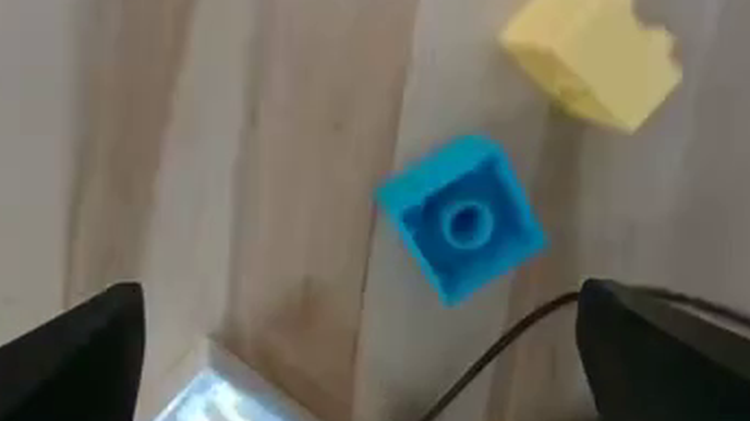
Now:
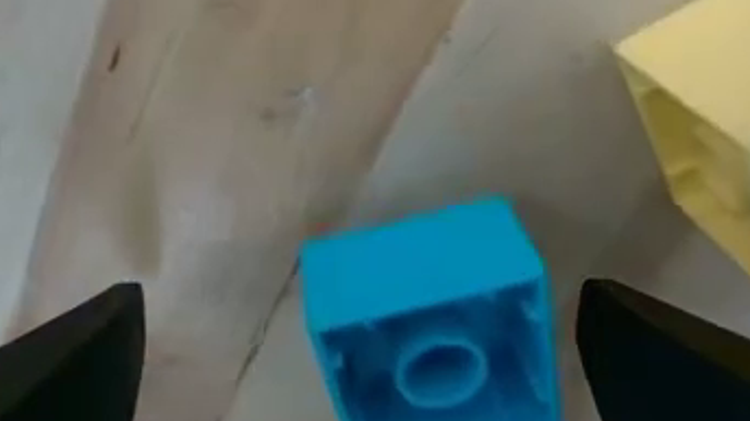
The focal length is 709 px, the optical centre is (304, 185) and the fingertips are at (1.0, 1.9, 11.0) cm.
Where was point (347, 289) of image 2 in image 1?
[406, 189]
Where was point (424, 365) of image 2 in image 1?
[458, 222]
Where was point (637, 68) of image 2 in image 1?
[514, 44]
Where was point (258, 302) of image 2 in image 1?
[360, 237]
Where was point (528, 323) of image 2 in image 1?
[502, 179]
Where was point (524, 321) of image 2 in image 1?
[500, 179]
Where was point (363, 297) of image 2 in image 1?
[414, 192]
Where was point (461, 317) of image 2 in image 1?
[467, 187]
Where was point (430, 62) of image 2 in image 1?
[406, 83]
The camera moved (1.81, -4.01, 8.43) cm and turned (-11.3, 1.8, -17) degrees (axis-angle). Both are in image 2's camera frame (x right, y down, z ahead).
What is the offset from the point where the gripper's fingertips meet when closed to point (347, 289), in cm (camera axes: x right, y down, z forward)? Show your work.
Same point in image 1: (406, 189)
Lens distortion: small
Corrected for the turn = (406, 189) rotated by (11.3, -1.8, 17) degrees = (400, 77)
Shift in y = 77 - 289 = -212 px
Pixels from centre = 77 - 185 = -108 px
Depth = (focal length * move down - pixels from centre * move ahead) / shift = (709 * (-4.01) - (-108) * 8.43) / (-212) = (-2843.09 - (-910.44)) / (-212) = -1932.65 / (-212) = 9.1 cm
Right of the camera = (x - centre x) * depth / focal length = (347 - 304) * 9.1 / 709 = 0.6 cm
Down from the camera = (y - centre y) * depth / focal length = (289 - 185) * 9.1 / 709 = 1.3 cm
From the fingertips = (right, down, depth) - fingertips = (0.6, 1.3, 9.1) - (1.0, 1.9, 11.0) = (-0.4, -0.6, -1.9) cm
Would the fingertips close on that exact spot? maybe
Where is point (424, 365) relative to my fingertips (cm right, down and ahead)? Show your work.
Same point in image 1: (458, 222)
Lens distortion: small
Corrected for the turn = (458, 222) rotated by (11.3, -1.8, 17) degrees = (439, 124)
Shift in y = 124 - 365 = -241 px
Pixels from centre = 124 - 185 = -61 px
Depth = (focal length * move down - pixels from centre * move ahead) / shift = (709 * (-4.01) - (-61) * 8.43) / (-241) = (-2843.09 - (-514.23)) / (-241) = -2328.86 / (-241) = 9.7 cm
Right of the camera = (x - centre x) * depth / focal length = (424 - 304) * 9.7 / 709 = 1.6 cm
Down from the camera = (y - centre y) * depth / focal length = (365 - 185) * 9.7 / 709 = 2.5 cm
From the fingertips = (right, down, depth) - fingertips = (1.6, 2.5, 9.7) - (1.0, 1.9, 11.0) = (0.6, 0.6, -1.3) cm
Would the fingertips close on that exact spot? yes
